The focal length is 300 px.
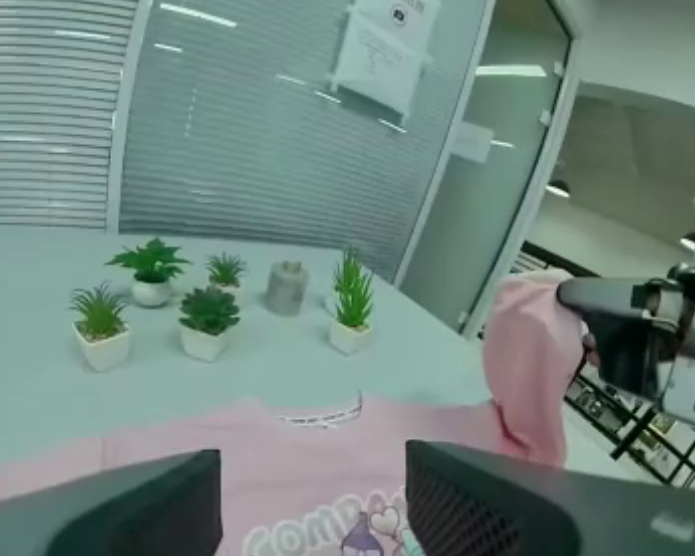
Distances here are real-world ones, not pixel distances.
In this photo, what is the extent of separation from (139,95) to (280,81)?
1.219 ft

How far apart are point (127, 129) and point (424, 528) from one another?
874 millimetres

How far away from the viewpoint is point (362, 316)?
457mm

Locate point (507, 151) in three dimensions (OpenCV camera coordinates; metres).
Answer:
(0.965, -0.764, 1.699)

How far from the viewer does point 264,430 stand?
0.872 feet

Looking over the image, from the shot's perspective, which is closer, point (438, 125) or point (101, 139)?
point (101, 139)

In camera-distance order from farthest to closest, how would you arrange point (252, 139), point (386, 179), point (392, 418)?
point (386, 179)
point (252, 139)
point (392, 418)

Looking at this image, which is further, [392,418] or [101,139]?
[101,139]

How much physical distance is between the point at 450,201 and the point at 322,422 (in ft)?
5.551

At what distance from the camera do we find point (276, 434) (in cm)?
26.6

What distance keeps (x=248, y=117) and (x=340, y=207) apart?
43.3 centimetres

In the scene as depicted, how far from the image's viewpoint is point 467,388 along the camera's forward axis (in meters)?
0.472

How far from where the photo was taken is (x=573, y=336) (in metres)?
0.239

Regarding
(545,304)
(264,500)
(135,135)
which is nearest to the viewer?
(264,500)

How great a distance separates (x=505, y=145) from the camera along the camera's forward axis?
167.8cm

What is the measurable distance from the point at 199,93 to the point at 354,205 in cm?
62.0

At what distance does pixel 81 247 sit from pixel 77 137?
0.285 m

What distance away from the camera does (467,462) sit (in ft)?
0.221

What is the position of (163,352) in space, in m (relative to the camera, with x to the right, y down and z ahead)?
(-0.227, 0.091, 0.325)

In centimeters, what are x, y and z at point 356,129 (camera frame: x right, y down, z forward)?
(3.7, -48.8, 95.6)

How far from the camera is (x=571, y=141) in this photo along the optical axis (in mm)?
4410

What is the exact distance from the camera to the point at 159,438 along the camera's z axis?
215 mm

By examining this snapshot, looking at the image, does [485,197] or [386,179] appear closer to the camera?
[386,179]
